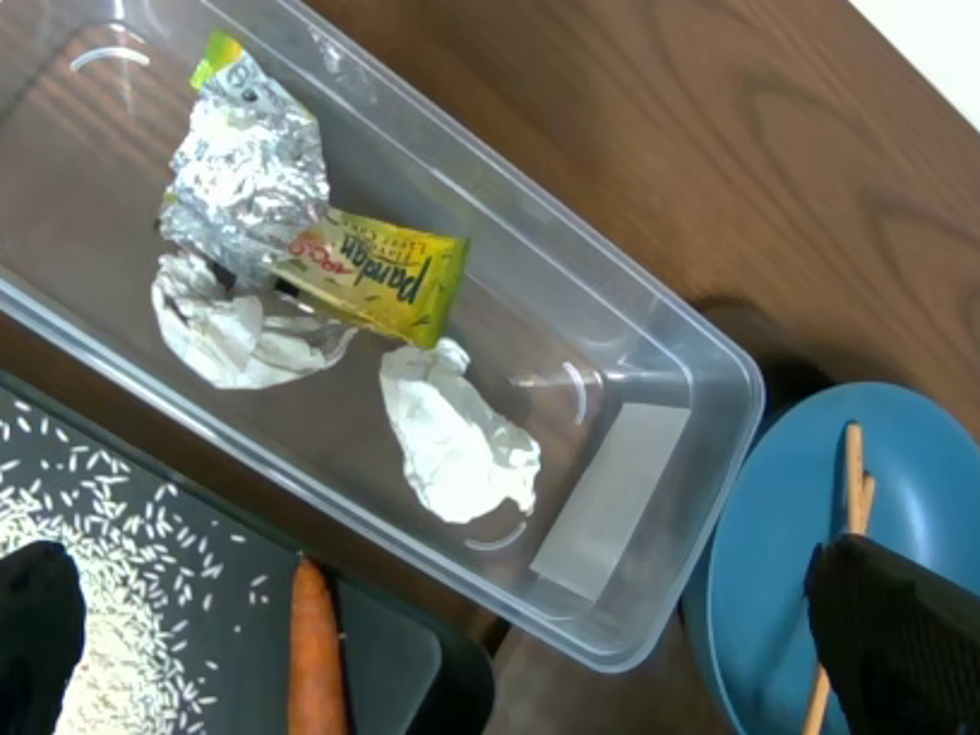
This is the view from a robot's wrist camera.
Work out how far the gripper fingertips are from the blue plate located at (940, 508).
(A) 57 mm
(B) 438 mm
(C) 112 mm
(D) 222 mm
B
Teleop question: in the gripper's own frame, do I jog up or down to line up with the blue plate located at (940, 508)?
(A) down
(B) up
A
